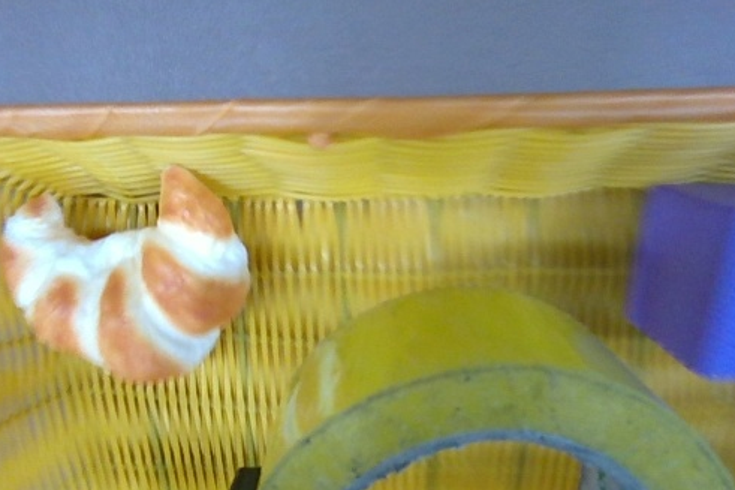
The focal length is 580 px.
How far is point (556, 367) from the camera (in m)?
0.111
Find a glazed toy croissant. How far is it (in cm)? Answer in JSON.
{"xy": [133, 289], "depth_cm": 22.4}
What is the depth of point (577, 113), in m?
0.186
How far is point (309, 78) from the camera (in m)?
0.244
